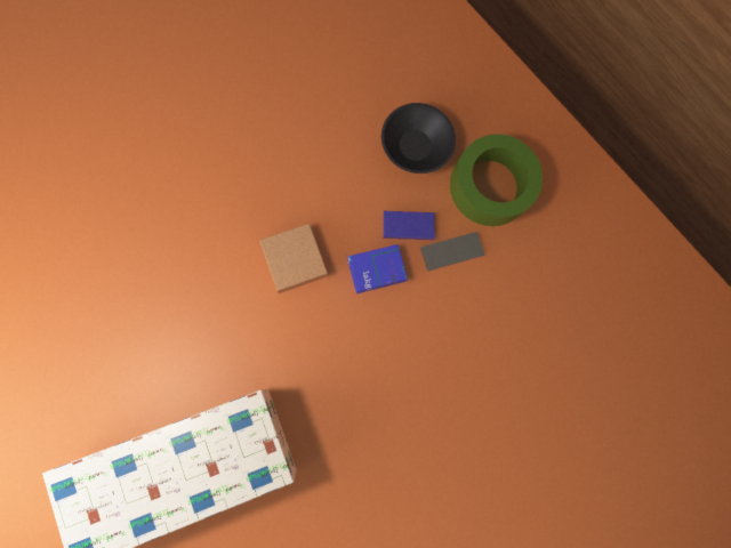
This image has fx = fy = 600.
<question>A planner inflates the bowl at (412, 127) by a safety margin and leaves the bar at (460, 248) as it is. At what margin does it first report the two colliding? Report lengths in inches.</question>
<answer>3.7</answer>
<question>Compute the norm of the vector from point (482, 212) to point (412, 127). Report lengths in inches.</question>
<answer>6.3</answer>
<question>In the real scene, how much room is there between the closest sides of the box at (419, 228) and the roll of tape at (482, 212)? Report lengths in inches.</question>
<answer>1.4</answer>
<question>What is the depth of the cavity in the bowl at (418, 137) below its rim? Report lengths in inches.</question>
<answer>1.0</answer>
